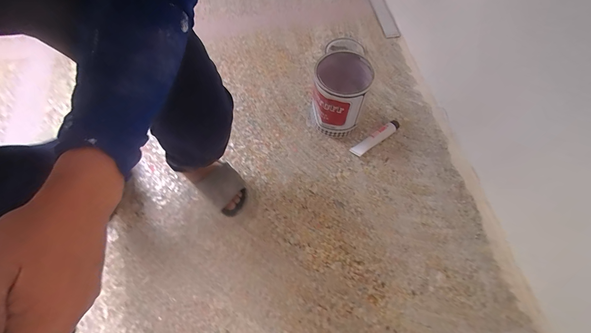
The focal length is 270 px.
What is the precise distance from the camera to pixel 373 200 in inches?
30.52

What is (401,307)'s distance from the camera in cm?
65.9

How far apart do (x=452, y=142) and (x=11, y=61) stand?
156.6cm

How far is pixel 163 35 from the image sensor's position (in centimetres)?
25.4

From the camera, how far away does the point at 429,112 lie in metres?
0.906

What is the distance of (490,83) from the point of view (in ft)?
2.260

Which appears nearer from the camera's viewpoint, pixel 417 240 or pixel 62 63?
pixel 417 240

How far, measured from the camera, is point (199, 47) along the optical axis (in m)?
0.374

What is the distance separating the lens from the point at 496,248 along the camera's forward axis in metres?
0.722

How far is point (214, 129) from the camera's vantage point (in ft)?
1.446

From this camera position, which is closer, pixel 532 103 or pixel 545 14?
pixel 545 14

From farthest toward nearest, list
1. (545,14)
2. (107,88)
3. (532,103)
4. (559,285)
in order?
(559,285)
(532,103)
(545,14)
(107,88)

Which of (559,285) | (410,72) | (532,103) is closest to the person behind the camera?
(532,103)

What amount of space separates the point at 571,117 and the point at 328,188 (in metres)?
0.563

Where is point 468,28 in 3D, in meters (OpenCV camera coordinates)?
(0.467, -0.370, 0.729)

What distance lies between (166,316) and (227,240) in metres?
0.215

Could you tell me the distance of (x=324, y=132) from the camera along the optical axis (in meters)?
0.865

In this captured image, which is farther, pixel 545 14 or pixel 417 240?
pixel 417 240

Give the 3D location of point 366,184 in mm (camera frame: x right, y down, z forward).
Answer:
(210, 54, 797)

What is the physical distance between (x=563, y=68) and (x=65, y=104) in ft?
4.415

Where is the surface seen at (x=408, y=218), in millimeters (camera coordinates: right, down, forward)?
(314, 144, 755)

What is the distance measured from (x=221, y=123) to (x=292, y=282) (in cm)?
45.2

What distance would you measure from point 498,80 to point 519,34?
0.160m
